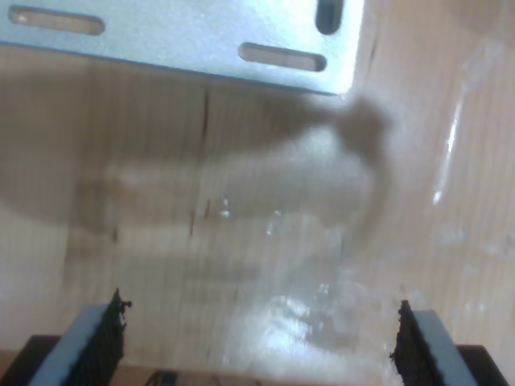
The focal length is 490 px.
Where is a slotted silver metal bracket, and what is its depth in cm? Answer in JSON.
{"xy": [193, 41], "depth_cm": 16.9}
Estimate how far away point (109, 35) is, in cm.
16.6
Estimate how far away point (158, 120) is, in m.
0.18
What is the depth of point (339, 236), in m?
0.19
